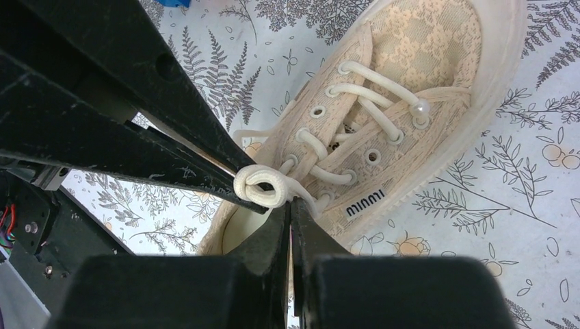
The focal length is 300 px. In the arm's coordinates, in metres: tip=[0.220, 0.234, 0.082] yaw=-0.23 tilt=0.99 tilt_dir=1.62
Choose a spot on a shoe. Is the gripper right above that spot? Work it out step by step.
Shoe: pixel (389, 112)
Where the gripper would land: (333, 197)
Gap right in the picture: about 0.047 m
Gap up in the picture: about 0.046 m
Picture right, in the arm's axes = (cos(yaw), sin(yaw)) = (cos(-0.23), sin(-0.23)) = (0.974, -0.228)
Picture up, in the arm's axes = (-sin(yaw), cos(yaw)) = (0.228, 0.974)
Move = gap right * picture right + gap up * picture up = 0.047 * (0.974, -0.228) + 0.046 * (0.228, 0.974) = (0.056, 0.034) m
Target = tip + move = (0.220, 0.234) + (0.056, 0.034) = (0.276, 0.268) m
Distance to move = sqrt(0.056^2 + 0.034^2) = 0.066 m
Lined up (within 0.02 m)? 0.066 >= 0.02, so no
